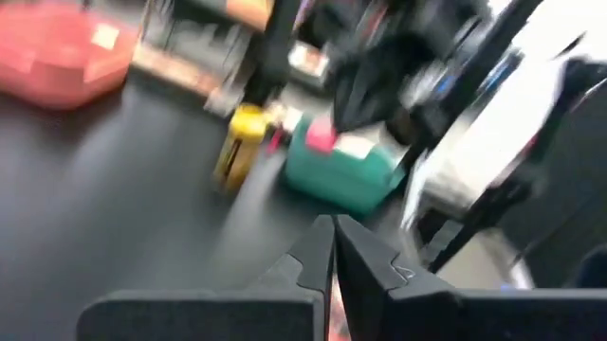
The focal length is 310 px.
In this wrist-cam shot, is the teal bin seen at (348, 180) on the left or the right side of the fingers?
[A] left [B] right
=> [B]
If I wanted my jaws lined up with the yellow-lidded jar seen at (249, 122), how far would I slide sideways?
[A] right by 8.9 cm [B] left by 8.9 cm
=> [B]
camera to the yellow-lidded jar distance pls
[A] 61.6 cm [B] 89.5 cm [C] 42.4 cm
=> [C]
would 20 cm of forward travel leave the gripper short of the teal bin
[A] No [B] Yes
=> [B]
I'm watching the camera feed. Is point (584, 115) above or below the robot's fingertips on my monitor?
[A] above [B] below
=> [A]
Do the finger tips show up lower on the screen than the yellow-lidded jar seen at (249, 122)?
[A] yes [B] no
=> [A]
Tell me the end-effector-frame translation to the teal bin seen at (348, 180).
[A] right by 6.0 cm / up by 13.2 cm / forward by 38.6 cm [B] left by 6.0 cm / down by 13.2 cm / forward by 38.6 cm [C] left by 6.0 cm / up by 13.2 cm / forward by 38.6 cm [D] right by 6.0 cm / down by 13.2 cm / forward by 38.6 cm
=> [D]
